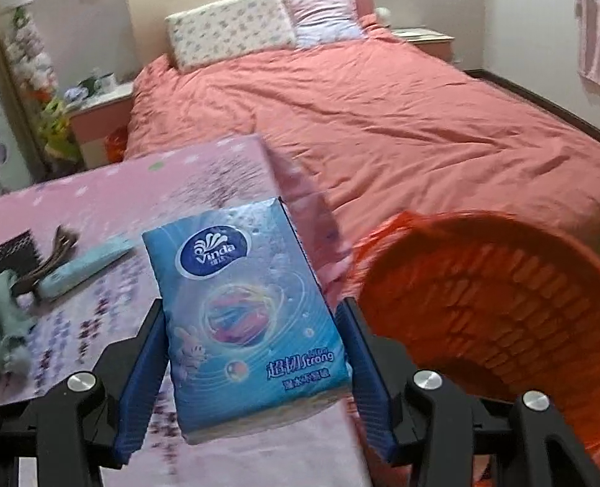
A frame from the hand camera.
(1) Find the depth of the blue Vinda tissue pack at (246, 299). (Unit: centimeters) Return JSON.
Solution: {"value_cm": 10.5}
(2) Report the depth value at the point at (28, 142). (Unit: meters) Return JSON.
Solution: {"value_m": 1.920}
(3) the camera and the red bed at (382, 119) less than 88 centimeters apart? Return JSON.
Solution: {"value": false}
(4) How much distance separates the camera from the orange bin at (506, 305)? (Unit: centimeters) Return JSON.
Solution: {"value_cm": 38.8}
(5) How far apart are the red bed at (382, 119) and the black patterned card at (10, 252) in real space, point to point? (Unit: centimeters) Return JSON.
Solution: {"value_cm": 107.0}
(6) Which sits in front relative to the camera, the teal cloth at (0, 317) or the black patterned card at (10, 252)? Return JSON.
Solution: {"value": "teal cloth"}
